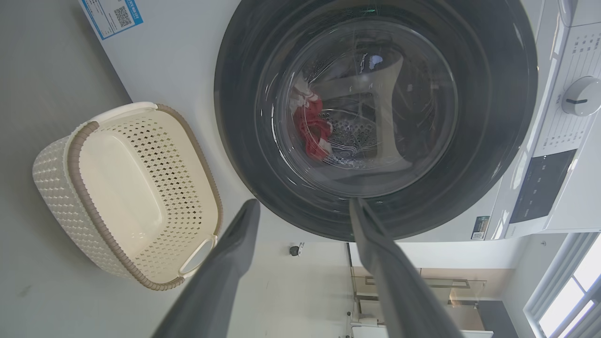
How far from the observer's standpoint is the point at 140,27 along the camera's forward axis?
34.3cm

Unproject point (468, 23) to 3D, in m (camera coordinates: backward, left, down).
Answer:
(-0.274, -0.208, -0.181)

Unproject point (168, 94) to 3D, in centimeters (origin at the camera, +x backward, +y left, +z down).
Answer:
(-39.7, 23.4, -13.1)

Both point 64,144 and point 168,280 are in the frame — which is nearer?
point 64,144

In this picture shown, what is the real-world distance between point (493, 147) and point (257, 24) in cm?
37.4

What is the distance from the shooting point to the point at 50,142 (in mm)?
319

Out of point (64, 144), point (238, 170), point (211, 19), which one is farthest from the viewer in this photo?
point (238, 170)

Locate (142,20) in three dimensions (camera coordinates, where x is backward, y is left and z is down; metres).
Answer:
(-0.337, 0.245, -0.228)

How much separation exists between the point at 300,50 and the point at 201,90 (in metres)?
0.179

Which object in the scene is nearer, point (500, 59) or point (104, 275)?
point (500, 59)

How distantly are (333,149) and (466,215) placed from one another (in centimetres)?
27.3

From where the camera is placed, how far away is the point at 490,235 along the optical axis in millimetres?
428

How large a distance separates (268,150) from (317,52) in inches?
6.85

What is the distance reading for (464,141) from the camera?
0.347 meters

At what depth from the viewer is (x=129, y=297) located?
0.415m

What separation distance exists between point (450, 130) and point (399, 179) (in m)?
0.116

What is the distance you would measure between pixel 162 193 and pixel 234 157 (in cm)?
20.5

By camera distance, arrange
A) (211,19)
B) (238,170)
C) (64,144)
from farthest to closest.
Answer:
(238,170) > (211,19) > (64,144)

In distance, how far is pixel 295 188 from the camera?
1.404 ft

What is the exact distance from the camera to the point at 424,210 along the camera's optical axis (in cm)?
39.5

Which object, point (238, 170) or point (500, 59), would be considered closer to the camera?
point (500, 59)

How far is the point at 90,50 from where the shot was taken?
37.9 centimetres

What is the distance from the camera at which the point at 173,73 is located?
0.375 meters
